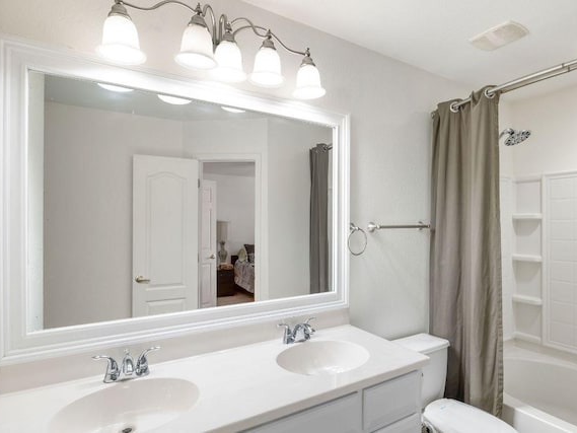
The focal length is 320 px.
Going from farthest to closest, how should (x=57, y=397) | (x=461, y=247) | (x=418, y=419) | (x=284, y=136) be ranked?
(x=461, y=247) → (x=284, y=136) → (x=418, y=419) → (x=57, y=397)

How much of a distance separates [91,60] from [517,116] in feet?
10.1

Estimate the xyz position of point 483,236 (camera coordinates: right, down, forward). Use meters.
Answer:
(1.08, 0.11, 1.76)

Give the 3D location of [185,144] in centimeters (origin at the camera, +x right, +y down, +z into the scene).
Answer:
(-44, -30, 137)

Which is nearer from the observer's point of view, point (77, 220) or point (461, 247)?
point (77, 220)

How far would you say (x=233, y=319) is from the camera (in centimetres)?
141

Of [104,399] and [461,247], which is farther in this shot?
[461,247]

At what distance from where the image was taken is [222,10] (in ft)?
4.59

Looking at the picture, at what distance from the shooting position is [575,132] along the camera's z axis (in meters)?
2.33

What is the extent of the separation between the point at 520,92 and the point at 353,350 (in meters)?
2.44

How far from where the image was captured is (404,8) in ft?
4.89

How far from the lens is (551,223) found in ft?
7.99

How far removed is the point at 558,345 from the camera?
2387 millimetres

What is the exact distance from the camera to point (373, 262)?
187cm

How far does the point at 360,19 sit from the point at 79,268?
1.66m

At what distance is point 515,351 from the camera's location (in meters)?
2.51

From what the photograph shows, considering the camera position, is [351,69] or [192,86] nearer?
[192,86]

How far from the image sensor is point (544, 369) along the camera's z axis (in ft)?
7.54

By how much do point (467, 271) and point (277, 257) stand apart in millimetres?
1132

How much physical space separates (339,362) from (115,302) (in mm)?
982

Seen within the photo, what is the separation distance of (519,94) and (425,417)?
2.48 meters

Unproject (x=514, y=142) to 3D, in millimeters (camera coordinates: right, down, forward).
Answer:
(1437, -470, 2015)

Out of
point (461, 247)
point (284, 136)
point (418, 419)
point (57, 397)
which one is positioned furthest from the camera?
point (461, 247)
